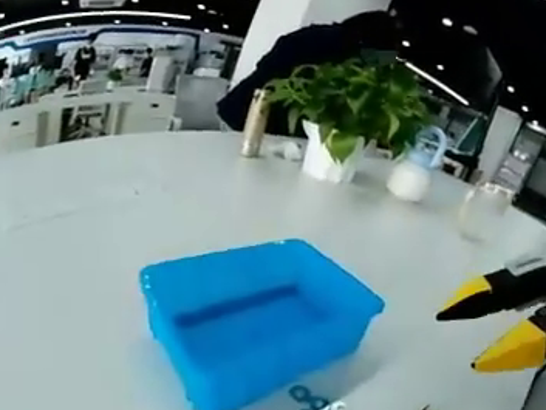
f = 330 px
The vector from pixel column 167, row 342 to the blue container @ column 262, row 317 has a length of 11.0 cm.
Of pixel column 112, row 201 and the blue container @ column 262, row 317, the shallower in depth is the blue container @ column 262, row 317.
Looking through the camera, pixel column 470, row 396 is about 21.7 cm away.
Between pixel column 296, row 282 and pixel column 167, row 342, the greater distance from the camera belongs to pixel column 296, row 282.
Comparing pixel column 124, row 316 with pixel column 545, row 177, the nearer to the camera is pixel column 124, row 316.
From where the picture was taken, pixel column 523, row 406 is about 20.3 cm away.
The direct distance between pixel column 124, row 316 and pixel column 523, row 406 works out to 40.3 cm.
